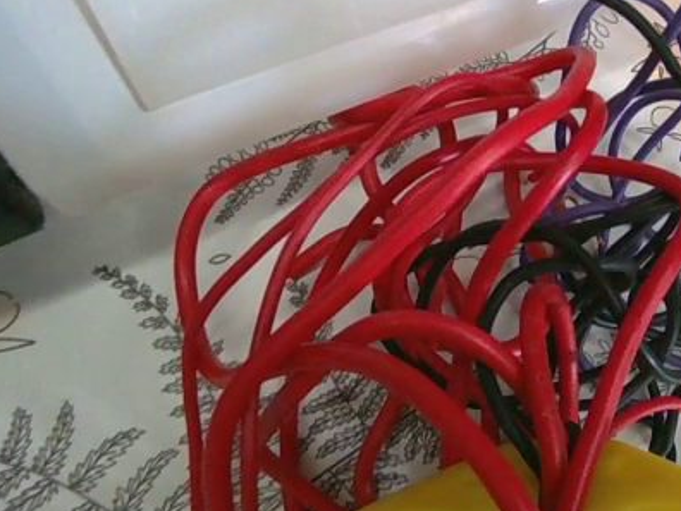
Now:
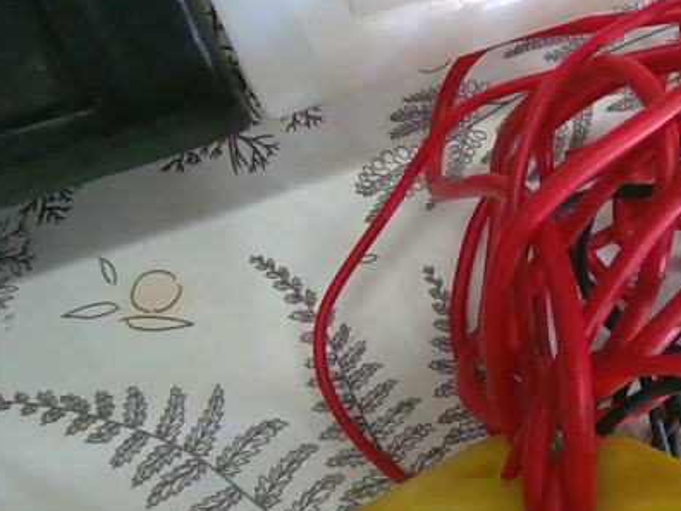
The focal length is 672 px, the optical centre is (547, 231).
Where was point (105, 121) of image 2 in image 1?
out of view
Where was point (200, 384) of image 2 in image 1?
[46, 402]
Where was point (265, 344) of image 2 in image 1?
[116, 355]
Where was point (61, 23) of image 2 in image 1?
out of view
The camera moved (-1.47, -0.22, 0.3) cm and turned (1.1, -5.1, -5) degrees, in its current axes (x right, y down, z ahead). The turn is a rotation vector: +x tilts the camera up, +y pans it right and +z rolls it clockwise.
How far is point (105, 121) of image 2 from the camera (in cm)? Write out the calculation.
In image 1: out of view, so can't triangulate
Depth ≈ 8.1 cm
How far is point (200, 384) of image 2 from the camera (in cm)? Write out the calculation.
In image 1: (46, 402)
Lens distortion: too large to triangulate
Depth ≈ 10.3 cm
